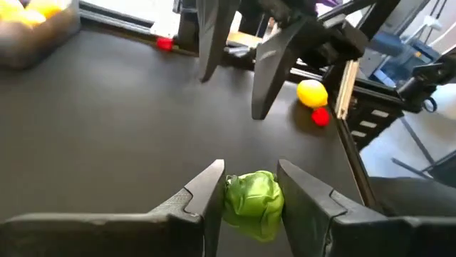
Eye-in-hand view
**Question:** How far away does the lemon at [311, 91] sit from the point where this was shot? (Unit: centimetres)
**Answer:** I'd estimate 48.8 cm.

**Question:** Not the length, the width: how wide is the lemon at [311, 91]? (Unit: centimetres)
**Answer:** About 6.1 cm, judging by the image.

